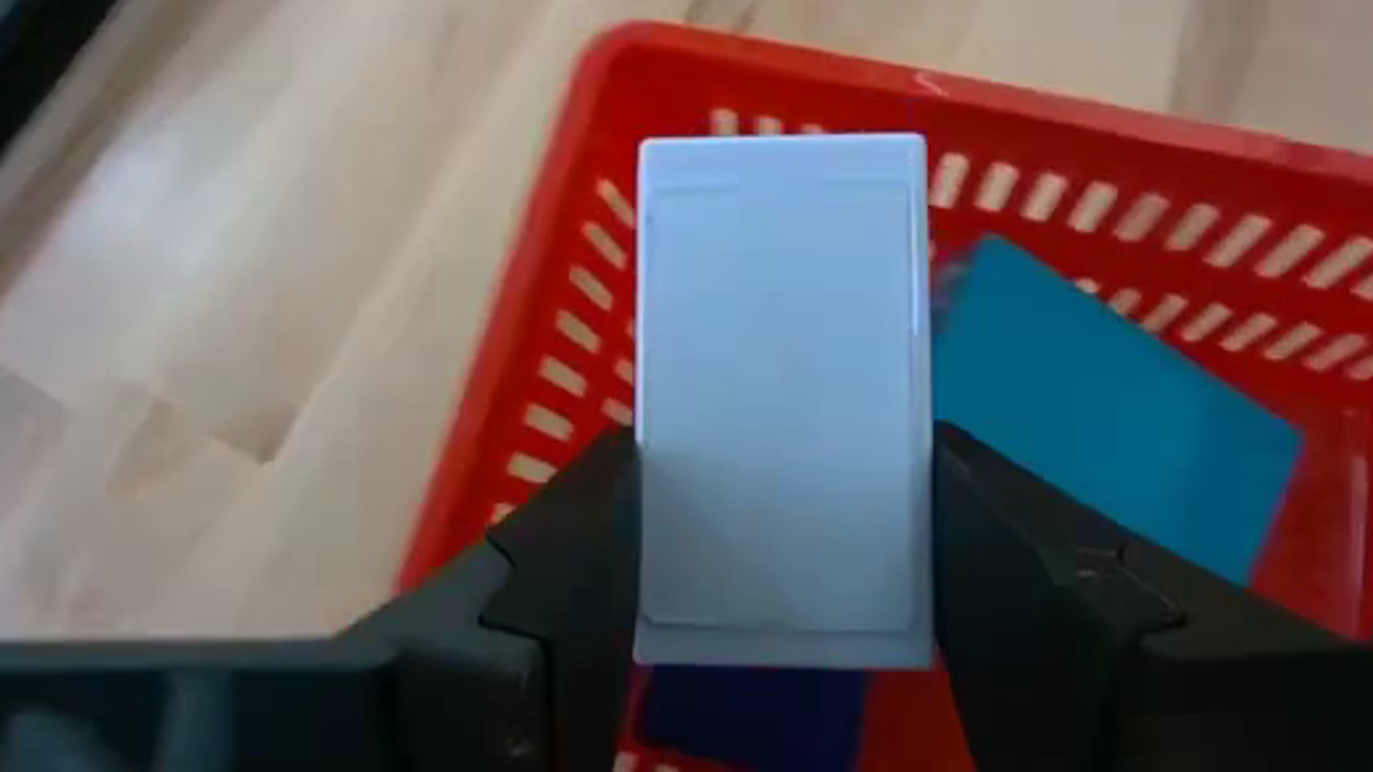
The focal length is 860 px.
Measured side to side, is the white block larger than 2cm? Answer yes or no. Answer: Yes
How long is the white block in actual size? Answer: Roughly 6.2cm
